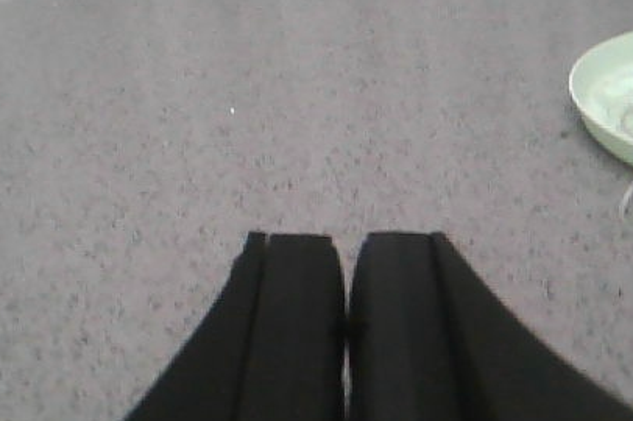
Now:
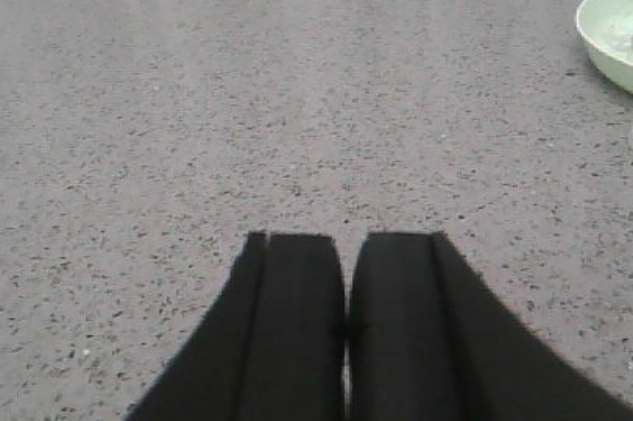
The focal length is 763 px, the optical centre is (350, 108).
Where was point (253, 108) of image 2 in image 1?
[260, 167]
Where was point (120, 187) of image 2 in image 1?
[135, 254]
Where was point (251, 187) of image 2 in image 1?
hidden
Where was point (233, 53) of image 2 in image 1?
[239, 105]
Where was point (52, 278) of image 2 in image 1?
[74, 352]
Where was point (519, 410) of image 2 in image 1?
on the gripper
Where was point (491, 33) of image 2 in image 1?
[488, 88]
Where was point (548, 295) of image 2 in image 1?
hidden
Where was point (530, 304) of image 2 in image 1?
hidden
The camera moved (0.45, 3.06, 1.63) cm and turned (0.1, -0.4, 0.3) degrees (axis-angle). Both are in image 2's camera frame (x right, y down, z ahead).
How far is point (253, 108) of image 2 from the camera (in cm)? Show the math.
Match in image 1: (260, 167)
Lens distortion: small
With the camera's turn undone = (260, 167) rotated by (-0.1, 0.4, -0.3) degrees = (266, 169)
Shift in y = 169 - 108 = 61 px
Pixels from centre = 169 - 108 = 61 px
Depth = (focal length · move down - pixels from centre · move ahead) / shift = (763 · 3.06 - 61 · 1.63) / 61 = (2334.78 - 99.43) / 61 = 2235.35 / 61 = 36.6 cm
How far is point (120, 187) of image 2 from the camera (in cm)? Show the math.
Match in image 1: (135, 254)
Lens distortion: small
With the camera's turn undone = (135, 254) rotated by (-0.1, 0.4, -0.3) degrees = (141, 256)
Shift in y = 256 - 187 = 69 px
Pixels from centre = 256 - 108 = 148 px
Depth = (focal length · move down - pixels from centre · move ahead) / shift = (763 · 3.06 - 148 · 1.63) / 69 = (2334.78 - 241.24) / 69 = 2093.54 / 69 = 30.3 cm
